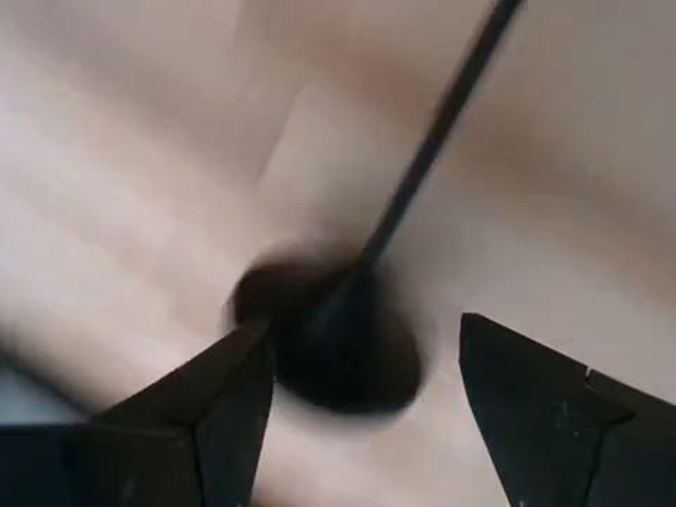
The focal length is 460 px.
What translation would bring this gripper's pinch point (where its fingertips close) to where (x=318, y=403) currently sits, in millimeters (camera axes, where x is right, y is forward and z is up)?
(-14, 24, -24)

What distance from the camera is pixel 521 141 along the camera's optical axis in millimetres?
130

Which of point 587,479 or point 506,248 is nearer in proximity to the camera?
point 587,479

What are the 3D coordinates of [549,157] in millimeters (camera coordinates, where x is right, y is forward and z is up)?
(60, 130, 27)

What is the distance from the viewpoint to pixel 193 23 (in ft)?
0.48

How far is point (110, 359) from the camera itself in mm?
285

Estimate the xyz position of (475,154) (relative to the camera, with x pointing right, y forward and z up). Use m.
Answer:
(0.041, 0.137, 0.030)

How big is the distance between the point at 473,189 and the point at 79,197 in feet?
0.59

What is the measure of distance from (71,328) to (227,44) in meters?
0.22

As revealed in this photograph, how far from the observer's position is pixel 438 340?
179 mm

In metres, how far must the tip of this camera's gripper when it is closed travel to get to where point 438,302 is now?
0.07

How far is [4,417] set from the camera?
0.33 metres

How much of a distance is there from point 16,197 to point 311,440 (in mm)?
202

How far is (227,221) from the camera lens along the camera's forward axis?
18.7 cm

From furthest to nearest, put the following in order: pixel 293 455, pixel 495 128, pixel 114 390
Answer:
pixel 114 390
pixel 293 455
pixel 495 128

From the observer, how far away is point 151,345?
0.26m

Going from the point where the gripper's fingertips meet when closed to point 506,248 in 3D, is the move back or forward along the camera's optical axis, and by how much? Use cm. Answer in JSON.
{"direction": "forward", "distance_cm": 3.9}

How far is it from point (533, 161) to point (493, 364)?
2.72 inches

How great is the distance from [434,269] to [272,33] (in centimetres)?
9.4

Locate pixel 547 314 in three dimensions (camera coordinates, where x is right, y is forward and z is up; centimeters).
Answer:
(7.1, 15.6, -2.1)

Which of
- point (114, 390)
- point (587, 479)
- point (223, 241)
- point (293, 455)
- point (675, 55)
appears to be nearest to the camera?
point (587, 479)

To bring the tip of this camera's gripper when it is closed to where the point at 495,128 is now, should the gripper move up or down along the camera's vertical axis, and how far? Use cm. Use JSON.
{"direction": "up", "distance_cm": 5.6}

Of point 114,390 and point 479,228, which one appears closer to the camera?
point 479,228

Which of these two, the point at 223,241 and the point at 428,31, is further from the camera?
the point at 223,241

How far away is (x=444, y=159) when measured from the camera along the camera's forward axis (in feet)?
0.46

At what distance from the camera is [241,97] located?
0.15m
